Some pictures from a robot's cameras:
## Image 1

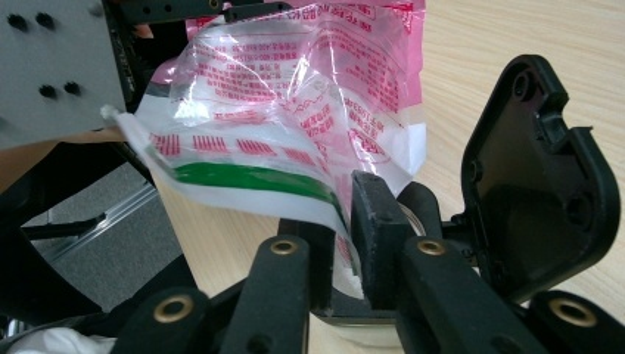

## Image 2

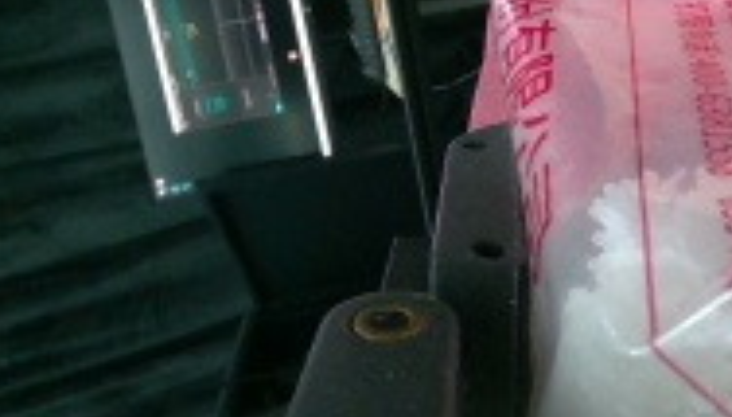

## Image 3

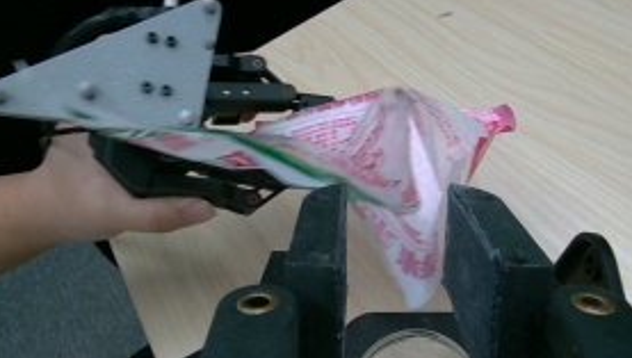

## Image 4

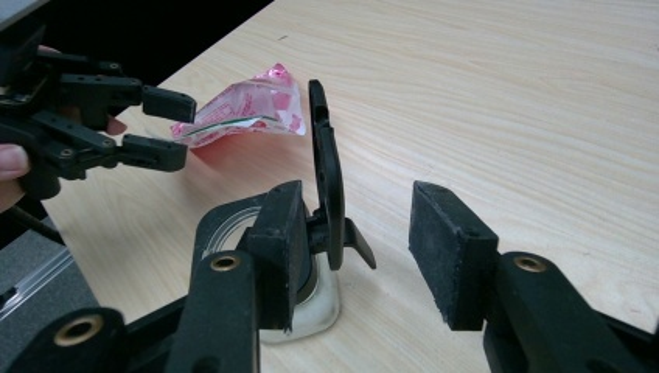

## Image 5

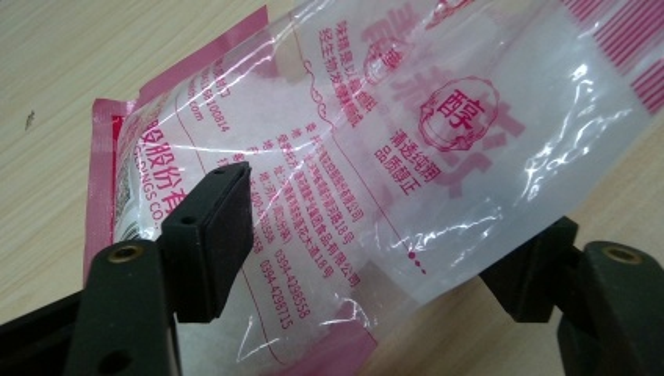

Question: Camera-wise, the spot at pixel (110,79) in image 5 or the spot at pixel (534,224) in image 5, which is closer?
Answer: The spot at pixel (534,224) in image 5.

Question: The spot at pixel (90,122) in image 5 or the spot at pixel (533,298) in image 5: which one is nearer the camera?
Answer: The spot at pixel (533,298) in image 5.

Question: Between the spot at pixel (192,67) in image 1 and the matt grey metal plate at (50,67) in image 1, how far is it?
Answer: 2.3 in.

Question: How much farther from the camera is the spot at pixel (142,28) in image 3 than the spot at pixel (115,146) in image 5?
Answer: 1.4 in.

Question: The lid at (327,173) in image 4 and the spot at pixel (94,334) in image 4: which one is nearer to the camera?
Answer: The spot at pixel (94,334) in image 4.

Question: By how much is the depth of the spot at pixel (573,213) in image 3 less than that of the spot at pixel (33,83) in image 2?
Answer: 76.1 in.

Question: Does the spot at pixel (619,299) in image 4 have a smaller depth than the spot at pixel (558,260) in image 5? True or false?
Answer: False.

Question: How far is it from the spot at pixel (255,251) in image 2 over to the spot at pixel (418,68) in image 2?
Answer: 32.4 in.

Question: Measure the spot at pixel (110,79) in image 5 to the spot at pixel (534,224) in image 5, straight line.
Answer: 9.4 in.

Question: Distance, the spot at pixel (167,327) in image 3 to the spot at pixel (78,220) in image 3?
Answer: 4.6 in.

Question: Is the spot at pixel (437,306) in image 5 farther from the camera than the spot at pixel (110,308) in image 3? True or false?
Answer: False.

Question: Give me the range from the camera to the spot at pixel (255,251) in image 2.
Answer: 76.5 in.

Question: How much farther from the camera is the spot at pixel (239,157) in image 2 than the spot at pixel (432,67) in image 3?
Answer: 54.1 in.

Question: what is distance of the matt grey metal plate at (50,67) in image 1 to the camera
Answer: 4.1 in.

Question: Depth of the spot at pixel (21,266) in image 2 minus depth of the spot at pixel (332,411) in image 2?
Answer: 90.2 in.

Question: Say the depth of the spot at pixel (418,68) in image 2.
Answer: 48.9 in.

